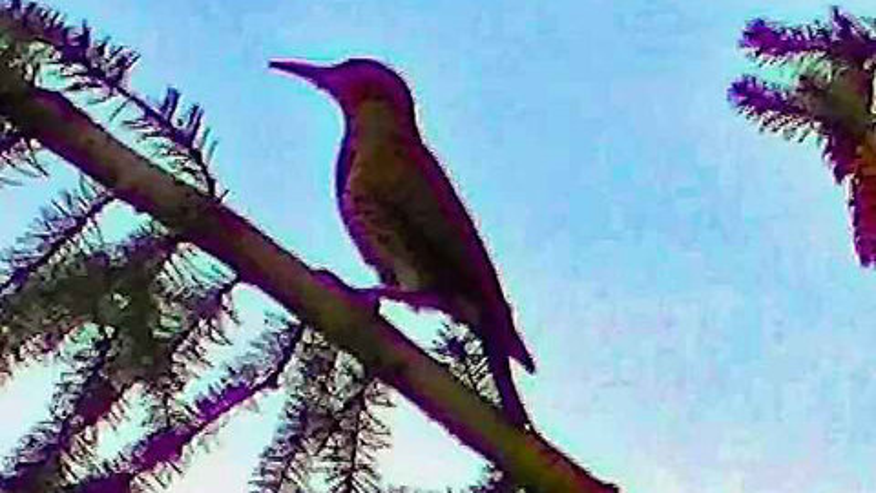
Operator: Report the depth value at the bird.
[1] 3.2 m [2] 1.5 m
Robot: 2
